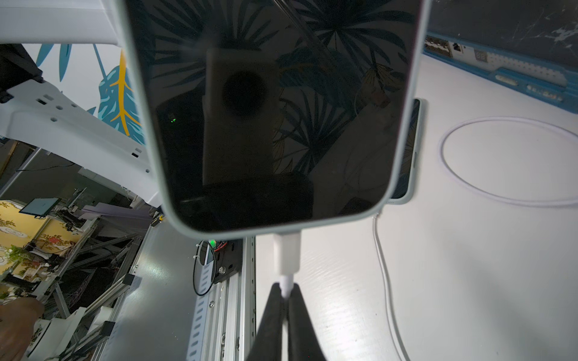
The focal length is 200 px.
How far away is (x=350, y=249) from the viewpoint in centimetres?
24.0

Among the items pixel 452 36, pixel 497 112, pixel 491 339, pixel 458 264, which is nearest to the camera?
pixel 491 339

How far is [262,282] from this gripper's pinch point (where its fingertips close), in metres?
0.232

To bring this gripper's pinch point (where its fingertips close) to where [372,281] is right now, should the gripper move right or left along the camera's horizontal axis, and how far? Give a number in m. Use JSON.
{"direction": "right", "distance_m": 0.089}

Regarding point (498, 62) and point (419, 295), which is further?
point (498, 62)

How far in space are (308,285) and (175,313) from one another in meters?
0.315

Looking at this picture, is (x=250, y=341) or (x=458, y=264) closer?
(x=458, y=264)

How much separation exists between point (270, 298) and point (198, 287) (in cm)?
38.7

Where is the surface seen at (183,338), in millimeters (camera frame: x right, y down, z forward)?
(-174, 259, 350)

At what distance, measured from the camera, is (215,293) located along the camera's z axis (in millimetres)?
358

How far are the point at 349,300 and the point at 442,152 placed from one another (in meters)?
0.185

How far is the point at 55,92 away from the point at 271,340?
36.8cm

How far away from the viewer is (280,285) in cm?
9.1

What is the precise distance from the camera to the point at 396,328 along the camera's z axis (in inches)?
6.90

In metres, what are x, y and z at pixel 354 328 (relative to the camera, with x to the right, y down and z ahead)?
(0.068, 0.136, 0.196)

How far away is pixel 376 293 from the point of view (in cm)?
19.9

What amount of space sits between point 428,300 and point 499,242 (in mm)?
70

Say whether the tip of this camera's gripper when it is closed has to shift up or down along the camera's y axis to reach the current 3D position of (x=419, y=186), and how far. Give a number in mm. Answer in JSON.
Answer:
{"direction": "up", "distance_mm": 42}

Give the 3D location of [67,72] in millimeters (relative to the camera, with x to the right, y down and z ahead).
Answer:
(-540, -245, 503)

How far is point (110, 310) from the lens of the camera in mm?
629

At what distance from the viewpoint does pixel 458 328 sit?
15.0 cm

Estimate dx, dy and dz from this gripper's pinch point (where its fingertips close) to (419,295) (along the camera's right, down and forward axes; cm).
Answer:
(11.7, 4.5, 8.1)

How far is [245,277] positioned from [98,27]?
327mm

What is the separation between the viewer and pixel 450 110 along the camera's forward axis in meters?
0.249

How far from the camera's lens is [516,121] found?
0.198 m

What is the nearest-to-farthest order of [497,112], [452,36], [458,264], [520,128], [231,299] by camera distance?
1. [458,264]
2. [520,128]
3. [497,112]
4. [452,36]
5. [231,299]

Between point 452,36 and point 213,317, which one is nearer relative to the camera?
point 452,36
